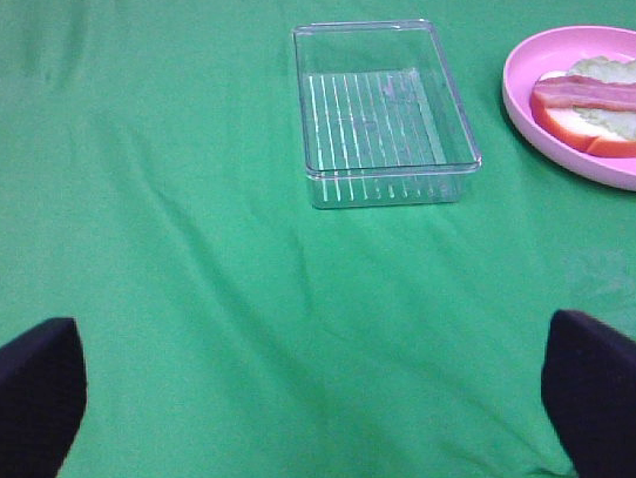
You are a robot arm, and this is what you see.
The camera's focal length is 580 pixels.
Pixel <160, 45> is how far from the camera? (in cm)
58.5cm
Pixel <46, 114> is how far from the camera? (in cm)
52.0cm
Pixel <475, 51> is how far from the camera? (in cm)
59.3cm
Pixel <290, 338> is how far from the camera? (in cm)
39.6cm
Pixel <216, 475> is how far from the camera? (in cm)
34.5cm
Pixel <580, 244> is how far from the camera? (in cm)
45.0cm
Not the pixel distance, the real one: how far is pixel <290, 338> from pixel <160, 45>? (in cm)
35.6cm
